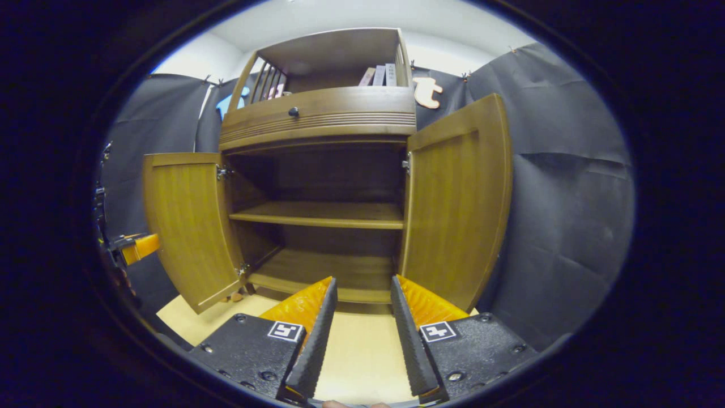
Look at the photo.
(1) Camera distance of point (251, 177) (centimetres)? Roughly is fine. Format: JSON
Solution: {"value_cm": 49}
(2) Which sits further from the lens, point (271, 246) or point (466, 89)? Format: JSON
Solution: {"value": "point (466, 89)"}
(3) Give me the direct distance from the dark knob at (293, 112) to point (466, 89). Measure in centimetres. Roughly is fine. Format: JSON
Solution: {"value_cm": 109}
